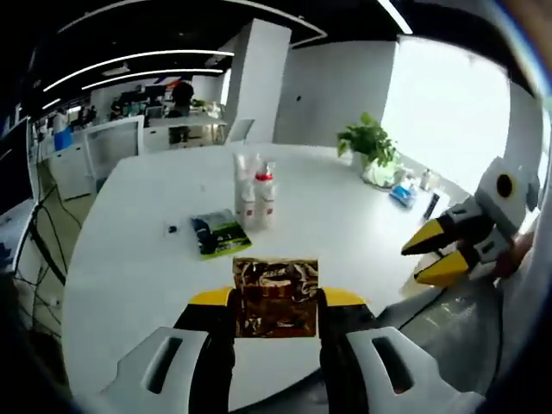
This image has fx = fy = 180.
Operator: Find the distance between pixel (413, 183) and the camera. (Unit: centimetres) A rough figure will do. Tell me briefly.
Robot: From the lens, pixel (413, 183) is about 114 cm away.
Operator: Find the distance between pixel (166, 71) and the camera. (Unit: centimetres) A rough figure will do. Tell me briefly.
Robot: From the lens, pixel (166, 71) is about 327 cm away.
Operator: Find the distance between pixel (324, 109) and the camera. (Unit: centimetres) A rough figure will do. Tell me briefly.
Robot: From the lens, pixel (324, 109) is about 271 cm away.
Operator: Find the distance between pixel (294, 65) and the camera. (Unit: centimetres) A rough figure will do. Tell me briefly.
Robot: From the lens, pixel (294, 65) is about 292 cm away.
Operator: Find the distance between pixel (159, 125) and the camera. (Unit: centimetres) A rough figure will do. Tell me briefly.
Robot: From the lens, pixel (159, 125) is about 181 cm away.
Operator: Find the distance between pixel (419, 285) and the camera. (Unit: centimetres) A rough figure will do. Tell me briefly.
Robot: From the lens, pixel (419, 285) is about 33 cm away.
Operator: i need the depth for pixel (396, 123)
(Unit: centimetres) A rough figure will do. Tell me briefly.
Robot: The depth of pixel (396, 123) is 188 cm.
